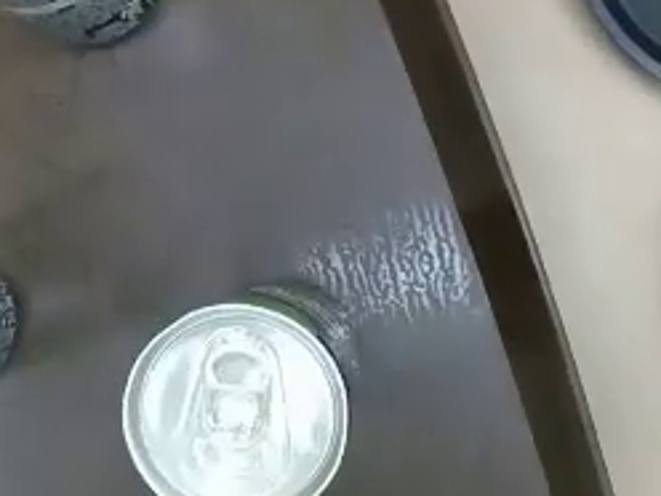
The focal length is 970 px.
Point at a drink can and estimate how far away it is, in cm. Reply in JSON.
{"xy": [238, 390], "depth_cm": 21.7}
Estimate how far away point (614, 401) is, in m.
0.320
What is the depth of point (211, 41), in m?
0.319
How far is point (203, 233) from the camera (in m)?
0.330
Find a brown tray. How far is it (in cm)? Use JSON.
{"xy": [291, 129], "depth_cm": 32.0}
